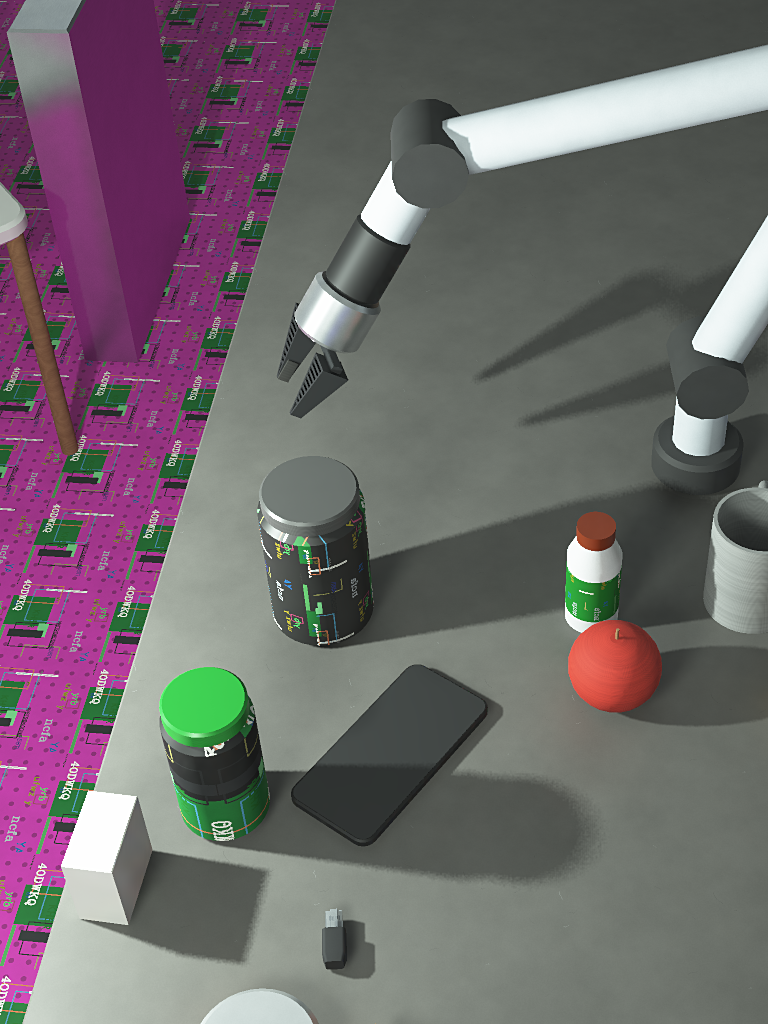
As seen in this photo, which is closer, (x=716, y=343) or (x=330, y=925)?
(x=330, y=925)

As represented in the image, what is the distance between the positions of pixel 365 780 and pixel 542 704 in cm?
15.5

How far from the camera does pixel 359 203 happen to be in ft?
5.718

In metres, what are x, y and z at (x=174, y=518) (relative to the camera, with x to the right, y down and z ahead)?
(-0.328, 0.010, 2.535)

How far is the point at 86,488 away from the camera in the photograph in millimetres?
2594

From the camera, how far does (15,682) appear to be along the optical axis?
232.0 cm

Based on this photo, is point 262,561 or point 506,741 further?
point 262,561

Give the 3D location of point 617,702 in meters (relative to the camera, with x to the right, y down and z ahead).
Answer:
(0.175, 0.143, 1.214)

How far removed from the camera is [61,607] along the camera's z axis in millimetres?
2417

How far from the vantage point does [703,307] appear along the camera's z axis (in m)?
1.588

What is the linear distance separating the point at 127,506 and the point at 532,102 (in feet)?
4.808

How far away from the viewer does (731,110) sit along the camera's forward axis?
3.857 ft

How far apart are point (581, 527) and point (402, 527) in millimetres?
206

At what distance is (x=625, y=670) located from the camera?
3.951 ft

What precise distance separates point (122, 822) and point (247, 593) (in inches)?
11.25

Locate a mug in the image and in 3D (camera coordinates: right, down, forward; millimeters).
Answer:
(738, 566), at (273, 42, 1248)

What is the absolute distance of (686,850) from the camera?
115.9cm

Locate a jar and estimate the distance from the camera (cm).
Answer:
(214, 753), 110.6 cm
